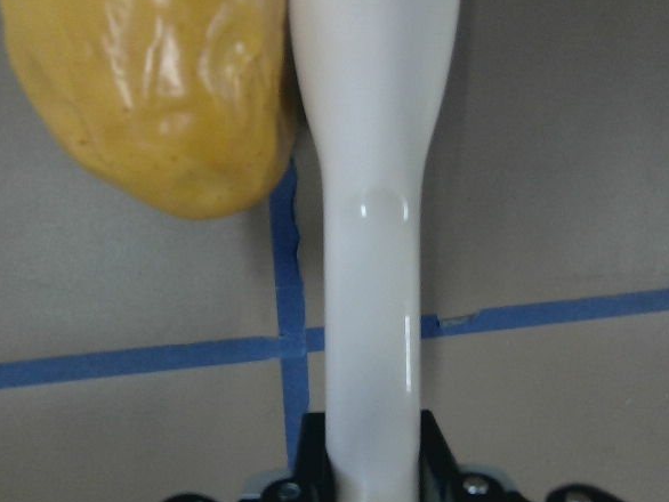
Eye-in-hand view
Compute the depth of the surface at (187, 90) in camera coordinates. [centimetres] I'd say 11.9 cm.
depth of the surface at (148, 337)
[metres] About 0.182 m.
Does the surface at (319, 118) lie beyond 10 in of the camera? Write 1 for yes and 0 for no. 0
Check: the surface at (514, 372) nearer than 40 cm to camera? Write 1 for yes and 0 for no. 1
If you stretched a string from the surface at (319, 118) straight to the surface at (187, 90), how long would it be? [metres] Roughly 0.031 m.
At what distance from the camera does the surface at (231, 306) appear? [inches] 7.2 in.
